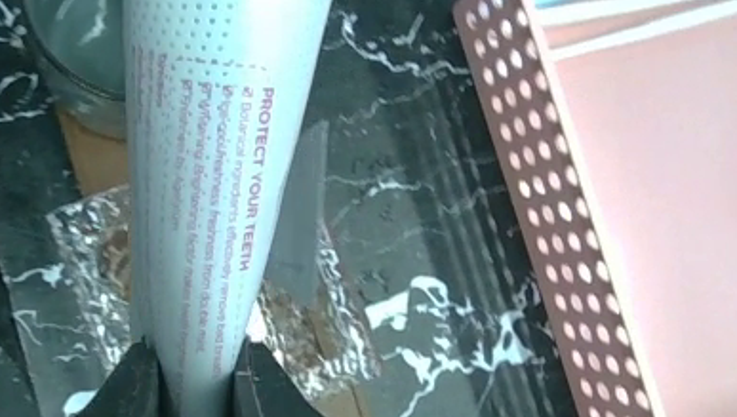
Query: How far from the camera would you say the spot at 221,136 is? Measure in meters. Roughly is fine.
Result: 0.11m.
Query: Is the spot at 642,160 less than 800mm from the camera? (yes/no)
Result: Yes.
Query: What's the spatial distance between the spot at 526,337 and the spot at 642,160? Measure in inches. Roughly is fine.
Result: 5in.
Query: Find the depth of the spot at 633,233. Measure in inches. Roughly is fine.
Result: 19in.
